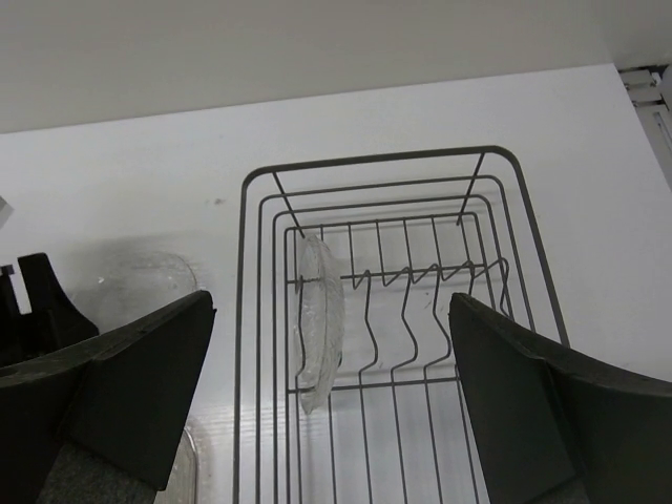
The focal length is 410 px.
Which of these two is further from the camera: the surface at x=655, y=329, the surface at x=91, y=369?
The more distant is the surface at x=655, y=329.
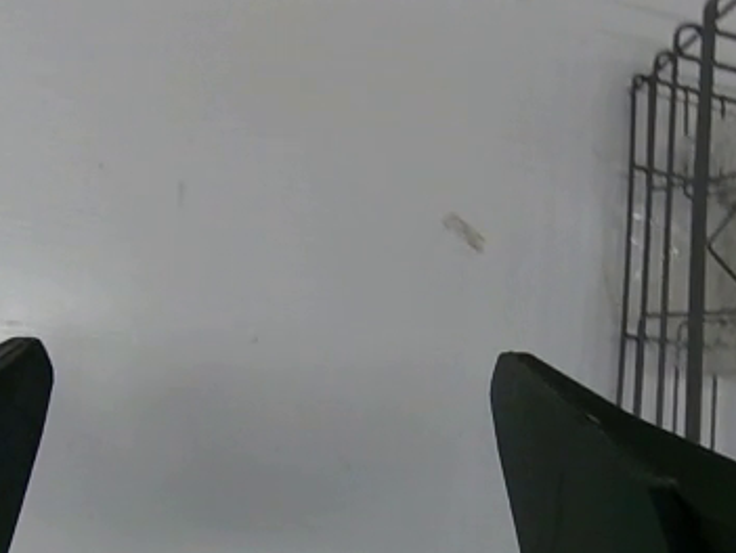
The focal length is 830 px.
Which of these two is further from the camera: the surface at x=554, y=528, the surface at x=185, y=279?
The more distant is the surface at x=185, y=279.
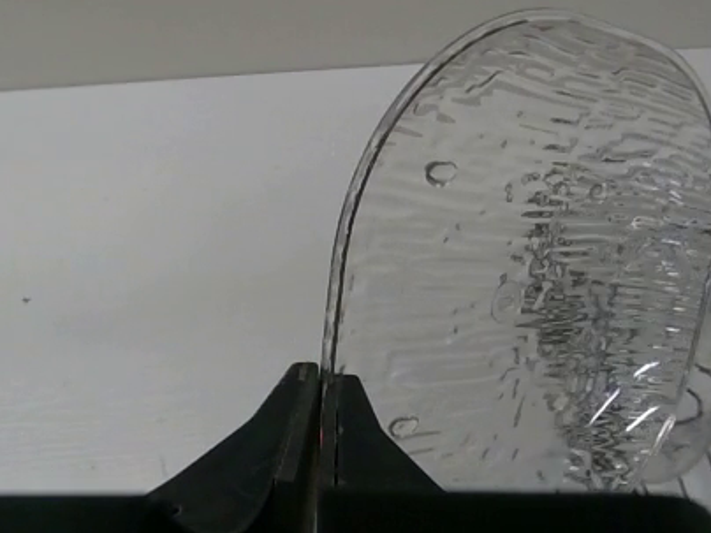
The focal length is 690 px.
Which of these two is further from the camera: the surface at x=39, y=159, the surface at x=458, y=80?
The more distant is the surface at x=39, y=159.
